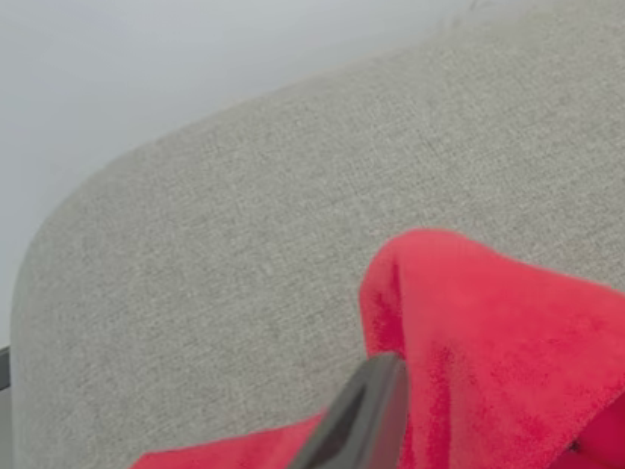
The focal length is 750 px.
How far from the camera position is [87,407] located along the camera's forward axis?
0.23 m

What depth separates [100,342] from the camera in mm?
246

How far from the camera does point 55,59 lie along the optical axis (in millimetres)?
593

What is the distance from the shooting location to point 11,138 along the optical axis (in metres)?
0.64

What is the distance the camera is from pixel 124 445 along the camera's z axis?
21.7cm

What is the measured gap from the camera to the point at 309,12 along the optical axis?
599 millimetres

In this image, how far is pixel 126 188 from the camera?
295 mm
